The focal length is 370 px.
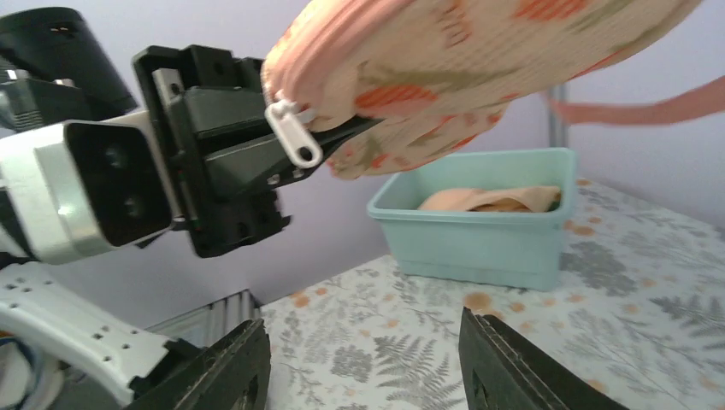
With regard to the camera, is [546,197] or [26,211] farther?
[546,197]

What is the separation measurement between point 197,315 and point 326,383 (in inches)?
13.19

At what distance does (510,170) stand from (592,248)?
0.178 metres

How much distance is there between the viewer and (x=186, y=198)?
0.168 metres

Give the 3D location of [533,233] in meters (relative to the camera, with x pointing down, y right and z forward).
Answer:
(0.032, 0.215, 0.465)

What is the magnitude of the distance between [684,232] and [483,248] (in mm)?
325

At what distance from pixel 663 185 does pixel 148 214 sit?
75.9 centimetres

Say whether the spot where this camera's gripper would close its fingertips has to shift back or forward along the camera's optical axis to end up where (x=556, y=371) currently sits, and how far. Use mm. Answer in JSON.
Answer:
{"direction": "back", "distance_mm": 32}

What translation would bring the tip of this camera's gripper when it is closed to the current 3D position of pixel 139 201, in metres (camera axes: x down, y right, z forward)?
(-0.036, -0.082, 0.034)

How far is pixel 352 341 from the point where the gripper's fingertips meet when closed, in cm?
48.0

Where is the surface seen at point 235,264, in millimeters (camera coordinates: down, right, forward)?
(108, -247, 703)

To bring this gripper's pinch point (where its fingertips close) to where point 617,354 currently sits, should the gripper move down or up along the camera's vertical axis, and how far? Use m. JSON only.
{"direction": "down", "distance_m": 0.135}

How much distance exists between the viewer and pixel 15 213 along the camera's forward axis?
0.355 ft

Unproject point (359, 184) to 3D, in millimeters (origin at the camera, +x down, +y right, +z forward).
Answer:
(-45, -9, 714)

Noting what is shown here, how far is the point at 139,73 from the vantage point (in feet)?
0.531

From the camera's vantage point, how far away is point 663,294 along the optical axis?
18.60 inches

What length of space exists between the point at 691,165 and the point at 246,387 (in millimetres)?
721

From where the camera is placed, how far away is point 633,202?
65.1cm

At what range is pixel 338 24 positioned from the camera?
7.7cm

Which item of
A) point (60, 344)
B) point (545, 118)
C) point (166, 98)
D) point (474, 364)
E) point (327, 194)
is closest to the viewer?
point (474, 364)

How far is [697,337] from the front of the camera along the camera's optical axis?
41.3cm

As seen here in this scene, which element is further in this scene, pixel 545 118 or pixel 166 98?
pixel 545 118

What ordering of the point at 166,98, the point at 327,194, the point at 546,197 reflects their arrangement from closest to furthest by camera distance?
the point at 166,98
the point at 546,197
the point at 327,194

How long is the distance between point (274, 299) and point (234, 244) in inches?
24.49

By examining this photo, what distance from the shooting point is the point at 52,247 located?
109 mm

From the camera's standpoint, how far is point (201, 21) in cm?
53.7

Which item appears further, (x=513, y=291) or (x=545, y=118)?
(x=545, y=118)
